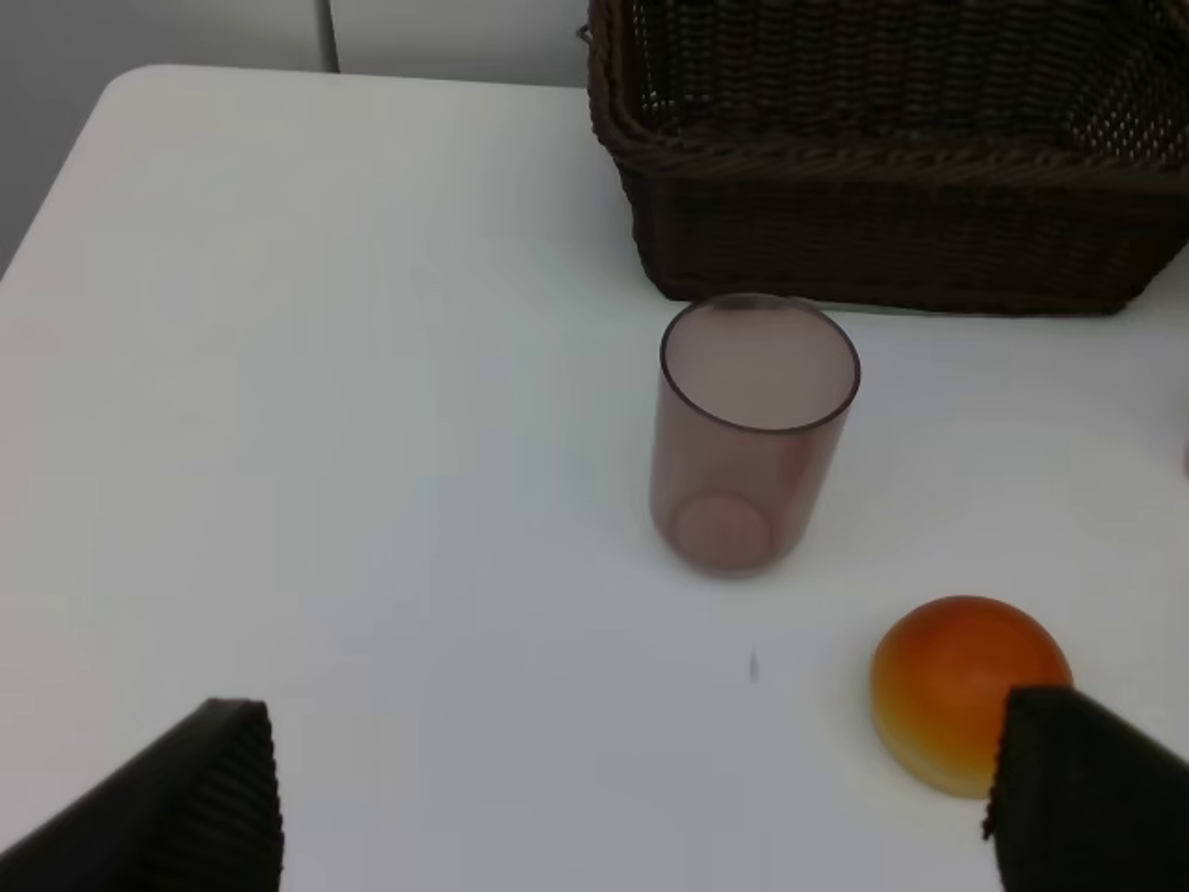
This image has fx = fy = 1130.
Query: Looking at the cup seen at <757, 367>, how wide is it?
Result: Around 64 millimetres
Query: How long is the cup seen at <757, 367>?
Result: Around 109 millimetres
